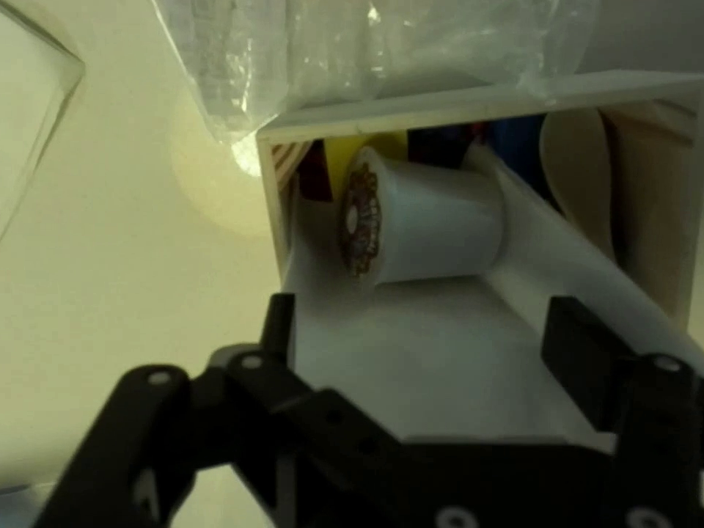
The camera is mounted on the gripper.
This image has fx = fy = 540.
At which pixel can you see a pale spoon, and how far away, in cm?

(576, 169), 21.6 centimetres

From this vantage point, how far off is the box located at (646, 86) in cm?

16.4

Camera distance of the white pod in cm?

17.1

